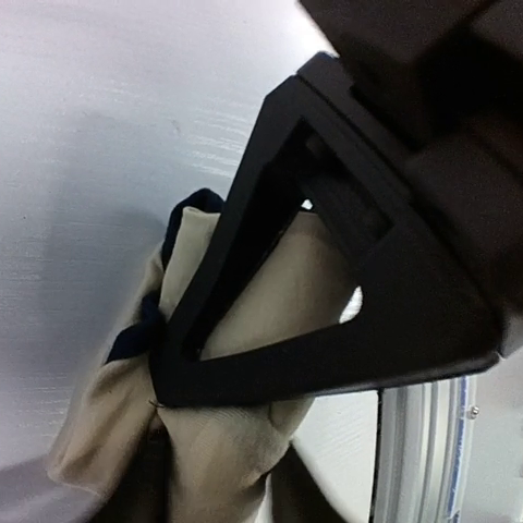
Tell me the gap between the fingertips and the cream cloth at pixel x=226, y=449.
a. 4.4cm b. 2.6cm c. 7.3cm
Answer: b
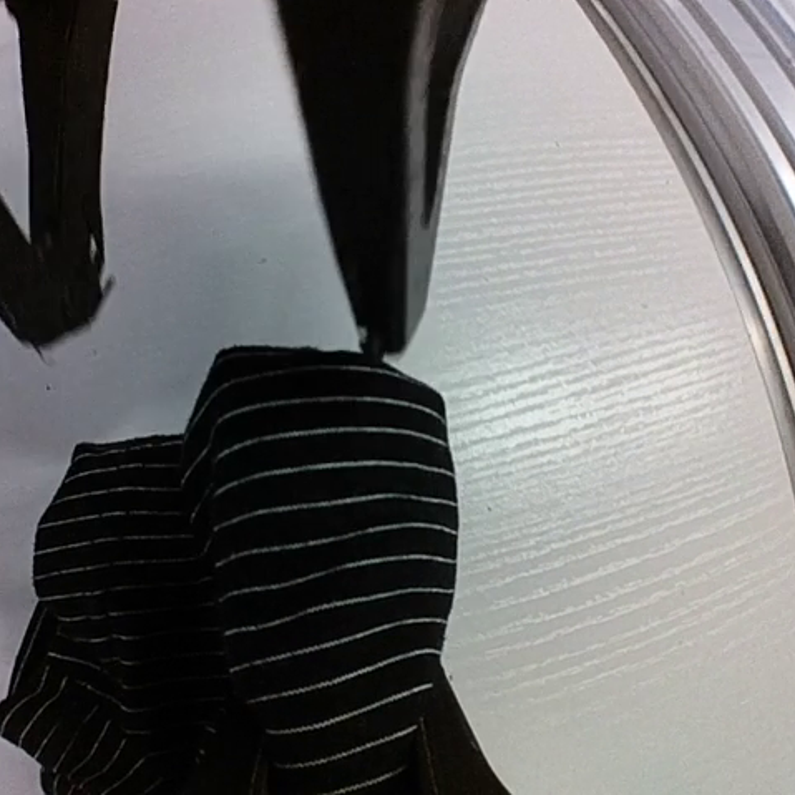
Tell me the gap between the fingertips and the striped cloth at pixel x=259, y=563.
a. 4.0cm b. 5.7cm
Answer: a
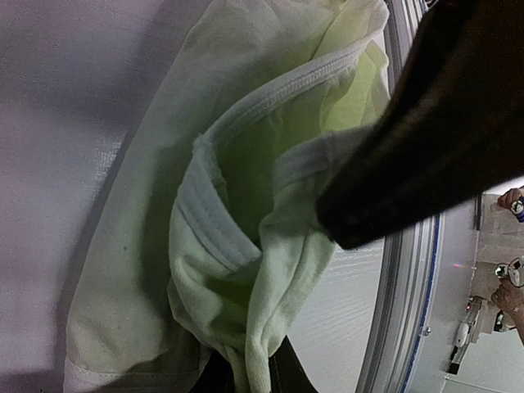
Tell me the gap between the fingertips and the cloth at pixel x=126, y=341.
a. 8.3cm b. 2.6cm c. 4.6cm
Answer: c
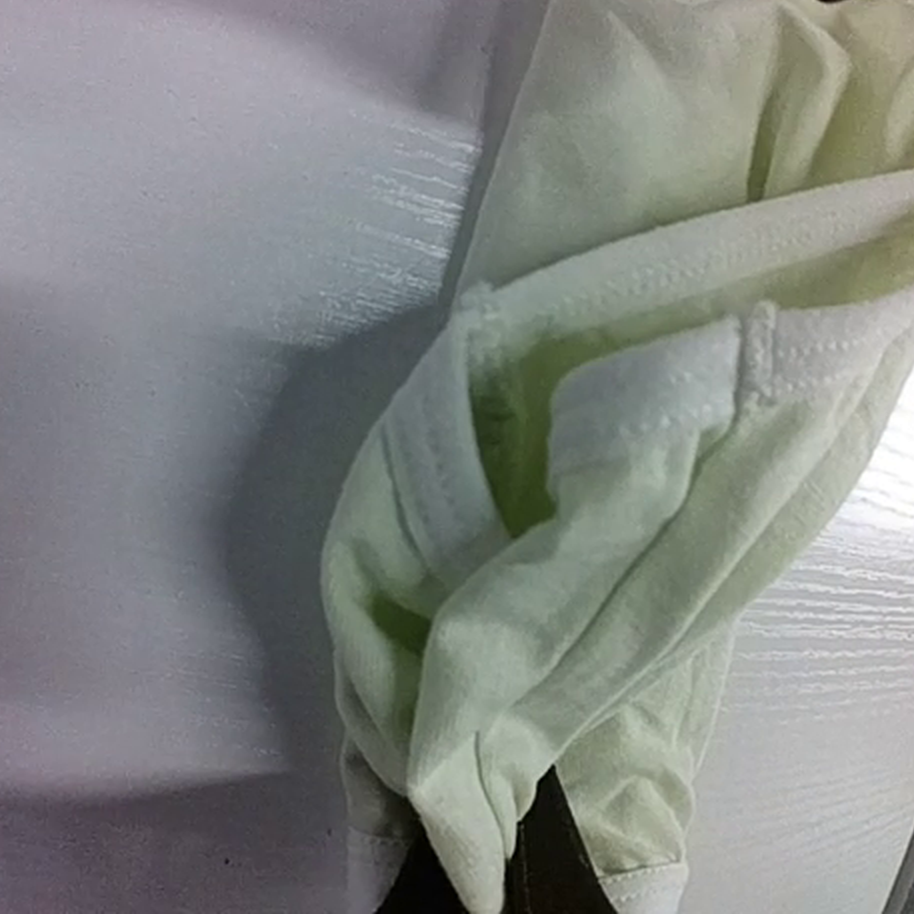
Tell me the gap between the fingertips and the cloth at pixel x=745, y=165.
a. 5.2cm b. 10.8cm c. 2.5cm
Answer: b
